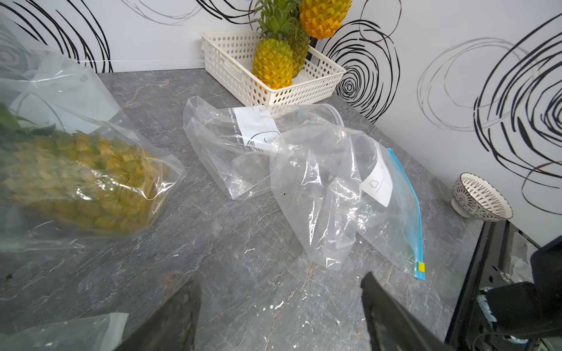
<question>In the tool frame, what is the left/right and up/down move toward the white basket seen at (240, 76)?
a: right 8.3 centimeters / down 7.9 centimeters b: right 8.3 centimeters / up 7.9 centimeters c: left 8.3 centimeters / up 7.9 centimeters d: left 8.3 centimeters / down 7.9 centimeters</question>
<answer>c: left 8.3 centimeters / up 7.9 centimeters</answer>
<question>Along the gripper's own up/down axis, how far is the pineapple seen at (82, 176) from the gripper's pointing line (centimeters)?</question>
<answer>up 1.2 centimeters</answer>
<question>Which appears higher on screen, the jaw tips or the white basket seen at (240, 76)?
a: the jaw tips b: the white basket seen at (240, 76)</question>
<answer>b: the white basket seen at (240, 76)</answer>
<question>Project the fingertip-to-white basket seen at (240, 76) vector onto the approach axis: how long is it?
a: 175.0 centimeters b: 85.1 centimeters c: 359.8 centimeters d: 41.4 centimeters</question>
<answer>d: 41.4 centimeters</answer>
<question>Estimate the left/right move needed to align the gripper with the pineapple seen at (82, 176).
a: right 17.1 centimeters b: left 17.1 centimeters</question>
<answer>b: left 17.1 centimeters</answer>
